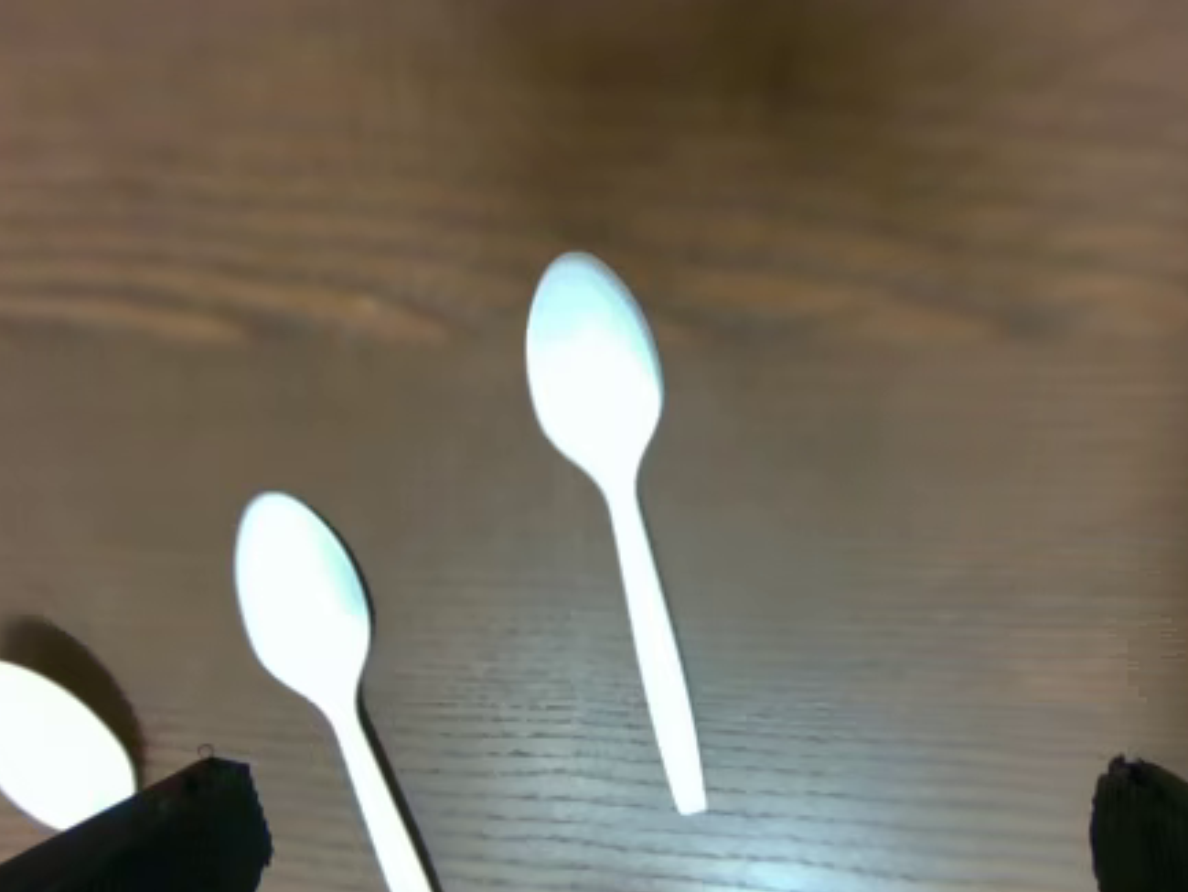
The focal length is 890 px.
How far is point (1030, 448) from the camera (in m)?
0.26
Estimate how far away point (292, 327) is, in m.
0.26
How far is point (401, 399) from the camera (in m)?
0.27
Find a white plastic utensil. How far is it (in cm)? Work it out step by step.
Location: (588, 338)
Endpoints: (574, 253), (653, 729)
Size in pixels = √((653 − 574)² + (729 − 253)²) = 483 px
True size ≈ 14.4 cm
Depth = focal length × true size / size in pixels = 890 × 14.4 / 483 = 26.5 cm
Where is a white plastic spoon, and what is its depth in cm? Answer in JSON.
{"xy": [50, 756], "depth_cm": 26.6}
